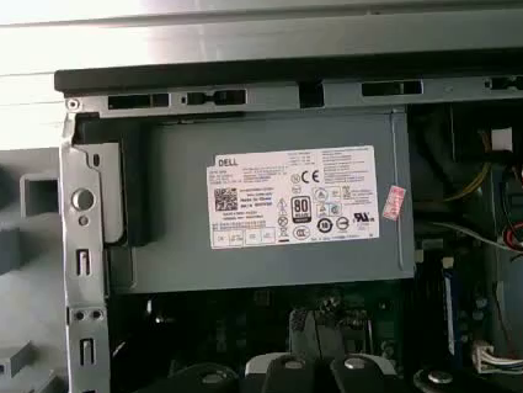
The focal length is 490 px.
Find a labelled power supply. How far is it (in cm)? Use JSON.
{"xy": [261, 195], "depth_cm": 22.3}
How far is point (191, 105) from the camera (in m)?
0.214
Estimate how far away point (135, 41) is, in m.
0.381
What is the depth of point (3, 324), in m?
0.366
